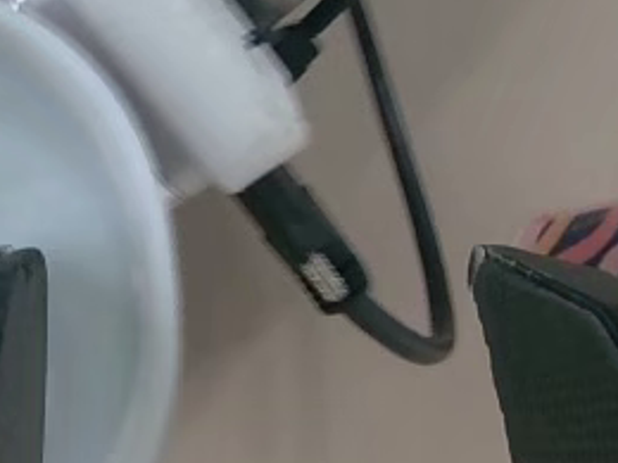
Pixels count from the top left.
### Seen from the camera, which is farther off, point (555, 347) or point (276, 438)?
Point (276, 438)

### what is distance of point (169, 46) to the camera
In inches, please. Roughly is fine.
~6 in

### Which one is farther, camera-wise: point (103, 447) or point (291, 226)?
Point (291, 226)

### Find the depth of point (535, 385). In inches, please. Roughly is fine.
~4 in

